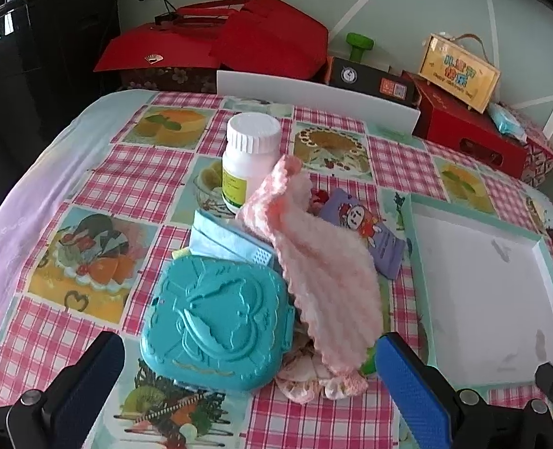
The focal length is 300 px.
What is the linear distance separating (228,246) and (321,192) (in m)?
0.189

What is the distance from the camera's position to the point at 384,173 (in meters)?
0.411

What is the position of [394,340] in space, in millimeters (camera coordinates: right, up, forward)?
(44, -41, 96)

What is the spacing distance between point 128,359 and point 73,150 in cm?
32.9

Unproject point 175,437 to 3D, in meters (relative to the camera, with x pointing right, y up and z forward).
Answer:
(-0.073, -0.160, 0.171)

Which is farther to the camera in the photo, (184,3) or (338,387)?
(184,3)

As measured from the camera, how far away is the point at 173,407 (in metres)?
0.189

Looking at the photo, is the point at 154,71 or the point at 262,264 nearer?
the point at 262,264

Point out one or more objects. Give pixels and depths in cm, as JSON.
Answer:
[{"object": "pink-and-white striped knitted cloth", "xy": [322, 270], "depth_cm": 22.2}, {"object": "teal embossed plastic case", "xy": [216, 323], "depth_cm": 15.5}, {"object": "white plastic bottle", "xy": [252, 159], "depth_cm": 26.8}]

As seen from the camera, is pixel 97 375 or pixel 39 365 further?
pixel 39 365

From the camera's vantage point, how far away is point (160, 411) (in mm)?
184

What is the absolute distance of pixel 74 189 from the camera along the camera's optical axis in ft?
1.013

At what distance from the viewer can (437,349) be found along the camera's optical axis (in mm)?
243

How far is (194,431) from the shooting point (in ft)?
0.582

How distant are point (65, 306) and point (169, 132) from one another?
0.287 metres

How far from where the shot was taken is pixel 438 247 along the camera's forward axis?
330 millimetres

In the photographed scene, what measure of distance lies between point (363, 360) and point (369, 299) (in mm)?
61

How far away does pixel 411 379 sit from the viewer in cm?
7.7
